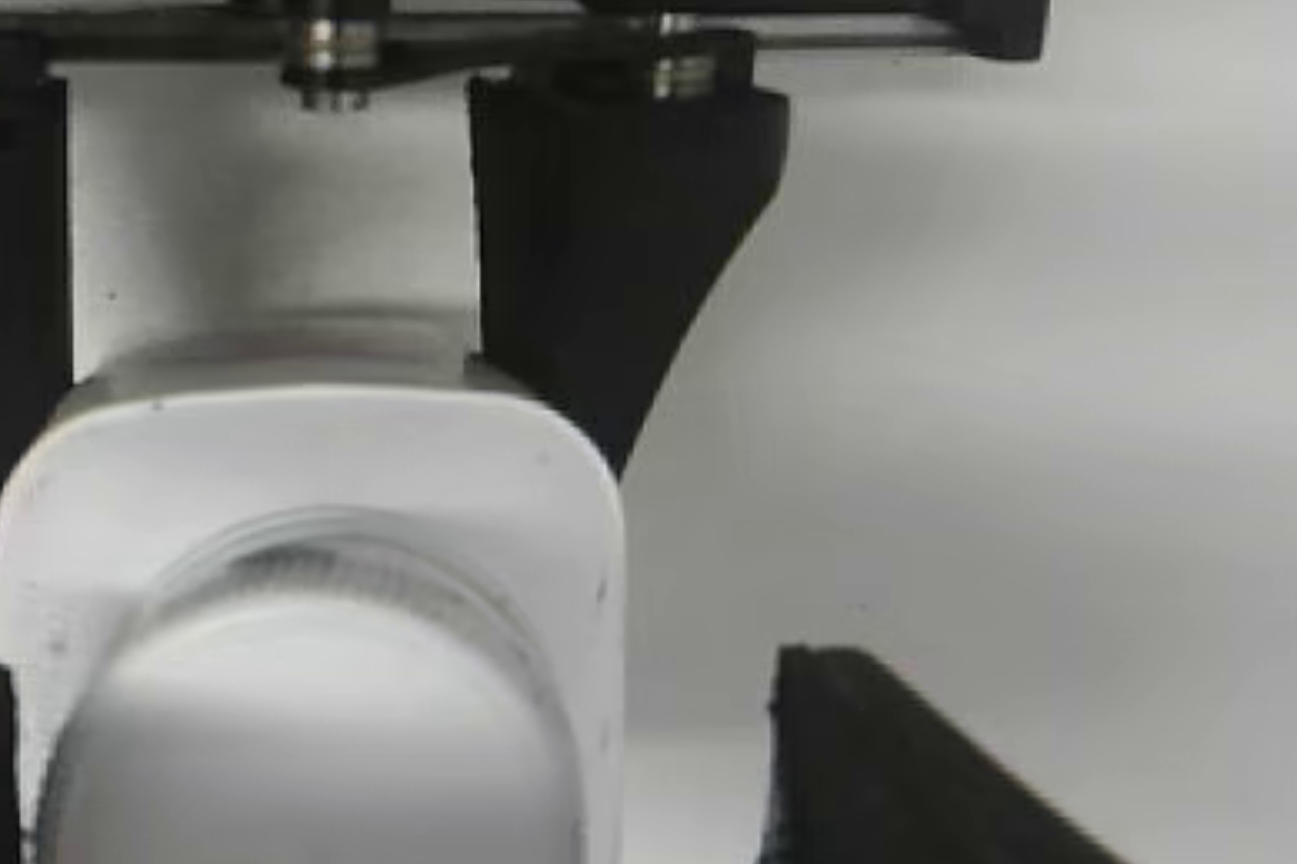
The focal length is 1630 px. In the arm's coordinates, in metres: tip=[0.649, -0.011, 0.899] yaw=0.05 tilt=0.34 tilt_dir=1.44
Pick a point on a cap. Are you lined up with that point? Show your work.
Cap: at (311, 852)
Spot straight below the gripper: (401, 779)
Error right in the image ≈ -0.007 m
Error up in the image ≈ -0.003 m
Image right, in the arm's axes = (cos(yaw), sin(yaw)) = (cos(0.05), sin(0.05)) = (0.999, 0.050)
Image up, in the arm's axes = (-sin(yaw), cos(yaw)) = (-0.050, 0.999)
Move = error right × image right + error up × image up = -0.007 × (0.999, 0.050) + (-0.003) × (-0.050, 0.999) = (-0.007, -0.003) m
Target = tip + move = (0.649, -0.011) + (-0.007, -0.003) = (0.642, -0.014) m
Length of the move = √((-0.007)² + (-0.003)²) = 0.008 m
Lined up (within 0.02 m)? 0.008 < 0.02, so yes
